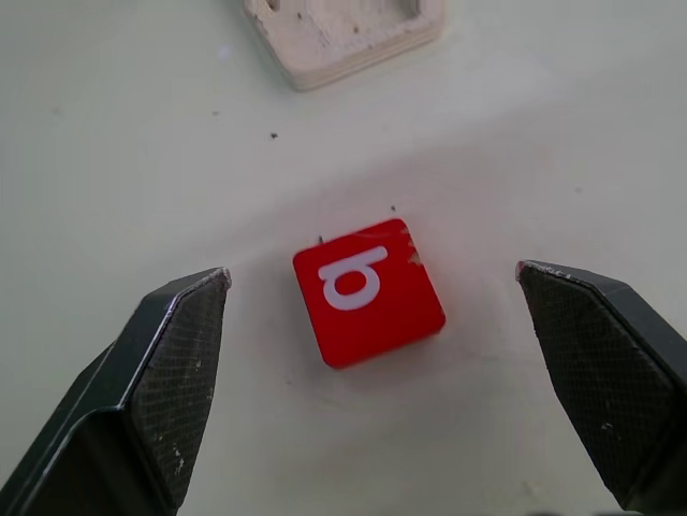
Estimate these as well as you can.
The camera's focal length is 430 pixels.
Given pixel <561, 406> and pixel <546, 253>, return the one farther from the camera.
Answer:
pixel <546, 253>
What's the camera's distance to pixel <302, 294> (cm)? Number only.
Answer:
11.9
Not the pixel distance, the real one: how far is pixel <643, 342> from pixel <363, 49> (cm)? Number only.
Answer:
12.5
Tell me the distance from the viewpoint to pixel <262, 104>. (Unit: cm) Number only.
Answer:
14.4
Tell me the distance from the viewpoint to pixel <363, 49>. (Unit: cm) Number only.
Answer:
14.7
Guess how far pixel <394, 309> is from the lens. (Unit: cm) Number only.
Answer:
10.5
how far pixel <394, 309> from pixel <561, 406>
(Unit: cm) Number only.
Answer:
4.2
